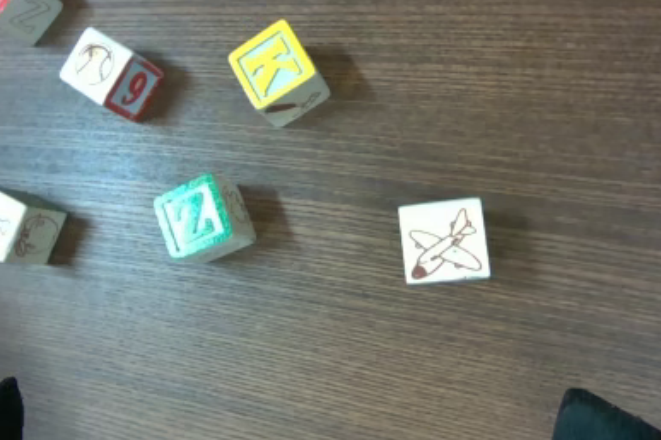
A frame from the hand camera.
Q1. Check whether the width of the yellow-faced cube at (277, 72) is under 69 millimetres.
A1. Yes.

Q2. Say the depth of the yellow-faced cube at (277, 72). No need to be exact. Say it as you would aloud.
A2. Two hundred twenty-nine millimetres.

